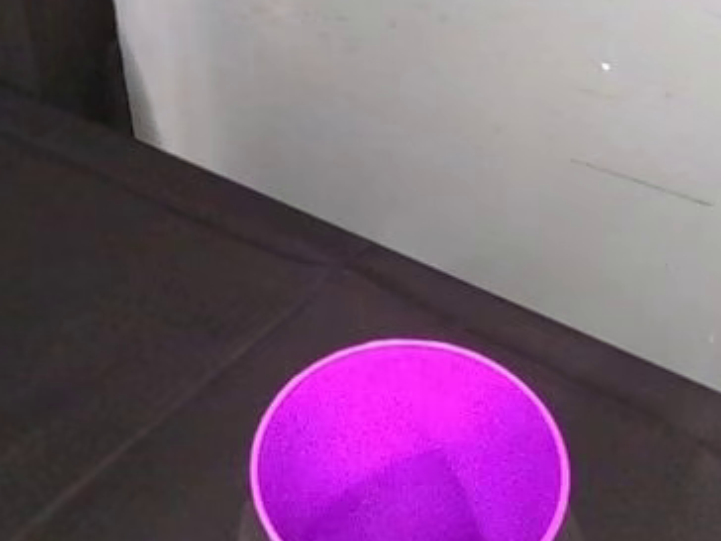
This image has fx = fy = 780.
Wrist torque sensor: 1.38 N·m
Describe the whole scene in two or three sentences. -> A vivid purple and magenta round object, like an open cup, sits at the bottom of the view and is cut off by the edge of the photo. Behind it is a dark surface with faint lines across it. A pale grey panel with a few marks fills the upper right.
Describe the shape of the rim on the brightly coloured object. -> Round, like an oval
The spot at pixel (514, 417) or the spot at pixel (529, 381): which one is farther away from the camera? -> the spot at pixel (529, 381)
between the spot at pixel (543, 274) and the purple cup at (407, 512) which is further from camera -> the spot at pixel (543, 274)
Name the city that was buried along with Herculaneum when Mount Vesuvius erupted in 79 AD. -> Pompeii was buried along with Herculaneum in that eruption.
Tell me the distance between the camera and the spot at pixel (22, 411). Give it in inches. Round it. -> 15 inches
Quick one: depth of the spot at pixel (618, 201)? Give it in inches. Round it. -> 26 inches
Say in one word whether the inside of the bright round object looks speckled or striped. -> Speckled
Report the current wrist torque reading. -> The wrist torque reading is 1.38 N·m.
